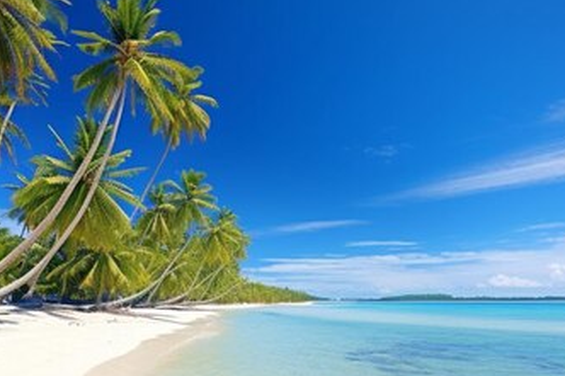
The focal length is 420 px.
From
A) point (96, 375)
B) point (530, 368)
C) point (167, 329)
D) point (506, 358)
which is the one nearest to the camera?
point (96, 375)

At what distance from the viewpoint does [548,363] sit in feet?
42.0

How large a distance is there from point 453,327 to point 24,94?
93.5 feet

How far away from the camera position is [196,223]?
1394 inches

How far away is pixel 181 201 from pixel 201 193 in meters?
1.88

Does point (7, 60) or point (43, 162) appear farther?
point (43, 162)

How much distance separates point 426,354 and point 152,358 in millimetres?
9004

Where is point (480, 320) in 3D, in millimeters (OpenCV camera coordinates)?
(17844, 12683, 40532)

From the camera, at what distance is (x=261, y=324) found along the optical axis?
29.2 metres

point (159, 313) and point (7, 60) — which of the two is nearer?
point (7, 60)

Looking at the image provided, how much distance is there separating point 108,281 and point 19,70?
1419 centimetres

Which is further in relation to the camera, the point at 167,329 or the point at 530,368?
the point at 167,329

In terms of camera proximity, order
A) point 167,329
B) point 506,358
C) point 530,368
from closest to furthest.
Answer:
point 530,368 < point 506,358 < point 167,329

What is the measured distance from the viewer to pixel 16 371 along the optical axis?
663cm

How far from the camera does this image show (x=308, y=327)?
26.6 metres

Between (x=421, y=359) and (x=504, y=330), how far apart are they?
56.5 ft

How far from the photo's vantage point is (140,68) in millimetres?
15335

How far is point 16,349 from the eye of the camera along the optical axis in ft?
27.8

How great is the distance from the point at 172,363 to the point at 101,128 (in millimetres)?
9241

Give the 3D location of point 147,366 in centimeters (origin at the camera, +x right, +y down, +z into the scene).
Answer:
(-324, 425, 910)

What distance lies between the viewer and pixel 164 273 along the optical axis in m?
35.8

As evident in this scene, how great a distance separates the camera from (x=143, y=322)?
22487 mm

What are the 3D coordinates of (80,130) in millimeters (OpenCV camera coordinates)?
(-10468, -2845, 20859)
